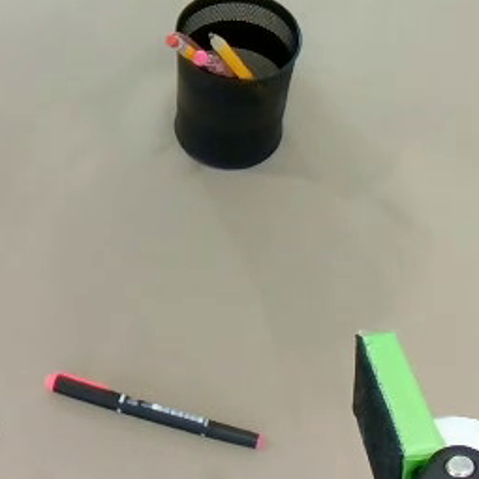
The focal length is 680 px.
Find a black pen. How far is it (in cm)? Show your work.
Position in the image: (62, 384)
Edges: (47, 379), (264, 446)
Size in pixels = sqrt((264 - 47)^2 + (446 - 379)^2) = 227 px
Real size: about 13.9 cm
Distance = focal length * real size / size in pixels = 680 * 13.9 / 227 = 41.6 cm
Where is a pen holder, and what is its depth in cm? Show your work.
Position in the image: (228, 117)
Edges: (178, 78), (289, 80)
Size in pixels = sqrt((289 - 178)^2 + (80 - 78)^2) = 111 px
Real size: about 7.2 cm
Distance = focal length * real size / size in pixels = 680 * 7.2 / 111 = 44.1 cm
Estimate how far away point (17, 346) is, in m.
0.428
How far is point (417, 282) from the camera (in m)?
0.443
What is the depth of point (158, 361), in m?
0.420
